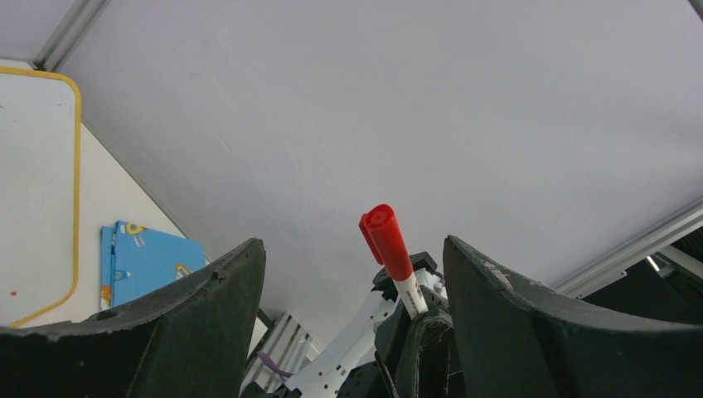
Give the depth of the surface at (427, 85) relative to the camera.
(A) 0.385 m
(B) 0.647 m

(B) 0.647 m

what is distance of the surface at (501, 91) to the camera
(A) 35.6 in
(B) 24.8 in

(B) 24.8 in

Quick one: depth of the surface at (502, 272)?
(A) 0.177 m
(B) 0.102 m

(B) 0.102 m

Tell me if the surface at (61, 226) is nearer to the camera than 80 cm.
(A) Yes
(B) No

(A) Yes

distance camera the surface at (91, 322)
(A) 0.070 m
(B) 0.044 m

(A) 0.070 m

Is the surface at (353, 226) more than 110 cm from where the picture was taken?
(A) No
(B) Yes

(A) No

